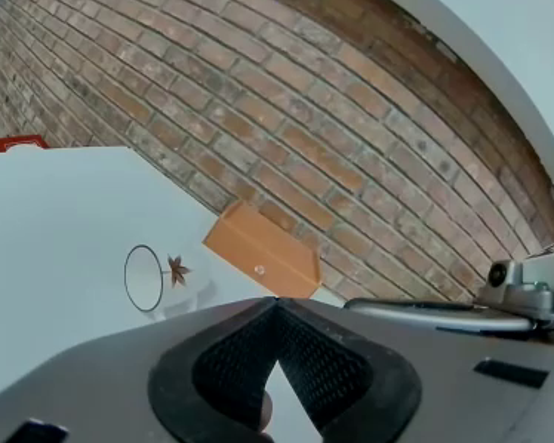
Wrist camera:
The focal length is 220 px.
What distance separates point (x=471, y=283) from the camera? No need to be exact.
Approx. 56 centimeters.

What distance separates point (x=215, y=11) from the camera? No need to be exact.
Approx. 40 centimeters.

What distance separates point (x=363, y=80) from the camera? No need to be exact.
Approx. 43 centimeters.

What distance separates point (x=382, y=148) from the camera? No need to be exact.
Approx. 47 centimeters.

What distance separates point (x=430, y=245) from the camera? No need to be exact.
Approx. 53 centimeters.

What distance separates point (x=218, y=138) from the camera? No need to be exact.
Approx. 50 centimeters.

